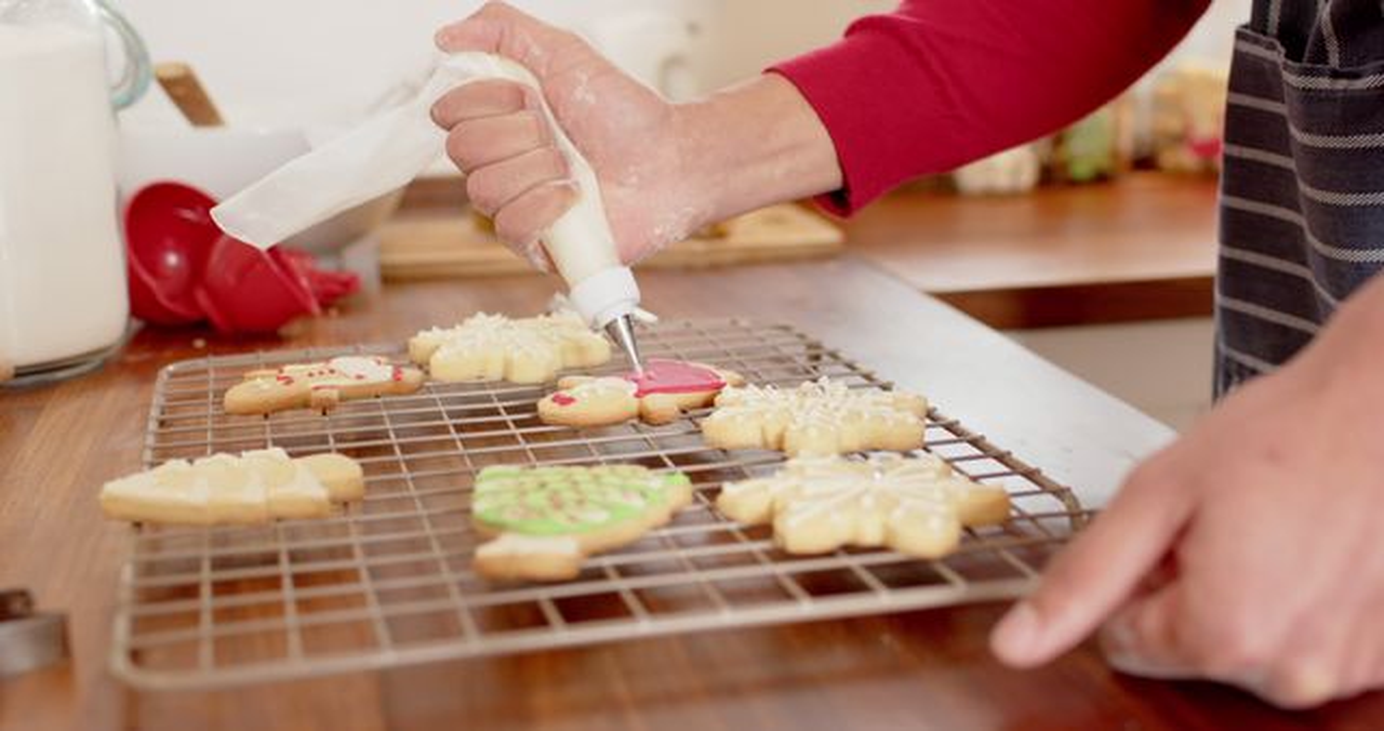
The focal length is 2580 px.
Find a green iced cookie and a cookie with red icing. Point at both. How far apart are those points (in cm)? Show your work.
Green iced cookie: pixel (567, 498), depth: about 87.8 cm
Cookie with red icing: pixel (636, 394), depth: about 102.8 cm
Gap across the image: about 3.9 cm
Depth gap = 102.8 - 87.8 = 15.0 cm
Total distance = sqrt(gap across the image^2 + depth gap^2) = sqrt(3.9^2 + 15.0^2) = 15.5 cm
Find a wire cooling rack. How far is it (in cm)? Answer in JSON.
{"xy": [424, 528], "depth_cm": 89.8}
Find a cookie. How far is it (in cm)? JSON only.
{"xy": [866, 504], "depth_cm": 86.3}
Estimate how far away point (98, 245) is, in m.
1.162
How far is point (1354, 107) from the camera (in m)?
1.040
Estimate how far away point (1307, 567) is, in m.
0.746
